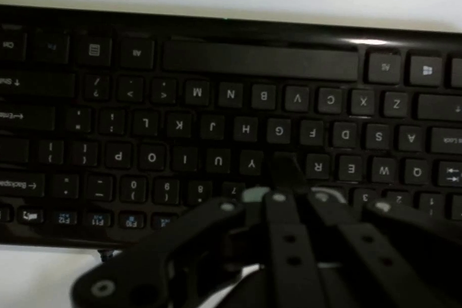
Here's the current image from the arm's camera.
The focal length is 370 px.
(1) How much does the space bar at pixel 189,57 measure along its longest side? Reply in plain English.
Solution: It's 109 millimeters long.
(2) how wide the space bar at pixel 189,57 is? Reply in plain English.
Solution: It measures about 16 millimeters.
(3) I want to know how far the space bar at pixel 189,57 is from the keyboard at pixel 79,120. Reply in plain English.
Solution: Best guess: 71 millimeters.
